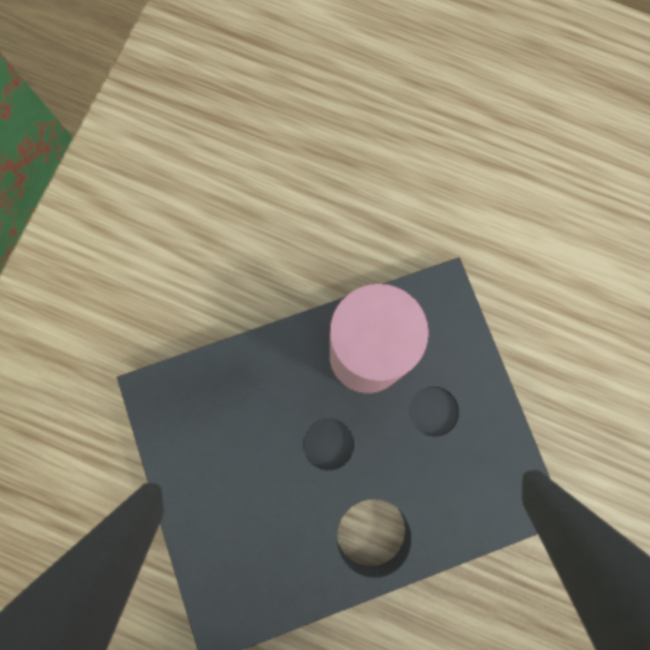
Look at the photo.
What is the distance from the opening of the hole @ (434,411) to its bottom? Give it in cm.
0.5 cm
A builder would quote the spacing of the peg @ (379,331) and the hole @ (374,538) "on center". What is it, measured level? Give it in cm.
6.7 cm
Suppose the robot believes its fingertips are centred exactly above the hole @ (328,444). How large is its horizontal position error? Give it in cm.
0.8 cm
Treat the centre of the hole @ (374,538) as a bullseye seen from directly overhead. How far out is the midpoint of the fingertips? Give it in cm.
2.9 cm
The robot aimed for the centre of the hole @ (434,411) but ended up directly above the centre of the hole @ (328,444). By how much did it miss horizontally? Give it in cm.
4.2 cm
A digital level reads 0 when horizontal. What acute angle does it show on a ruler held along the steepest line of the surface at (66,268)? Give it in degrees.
0°
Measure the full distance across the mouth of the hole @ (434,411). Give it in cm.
1.9 cm
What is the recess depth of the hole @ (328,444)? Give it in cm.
0.7 cm
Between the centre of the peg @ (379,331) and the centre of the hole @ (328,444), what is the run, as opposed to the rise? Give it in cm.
3.7 cm
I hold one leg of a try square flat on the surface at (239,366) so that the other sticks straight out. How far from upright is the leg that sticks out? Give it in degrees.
0°
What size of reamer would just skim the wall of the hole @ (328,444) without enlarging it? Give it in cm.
1.9 cm
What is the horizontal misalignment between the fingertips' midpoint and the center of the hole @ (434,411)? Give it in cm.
4.3 cm
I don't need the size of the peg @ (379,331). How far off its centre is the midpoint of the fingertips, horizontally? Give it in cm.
4.3 cm
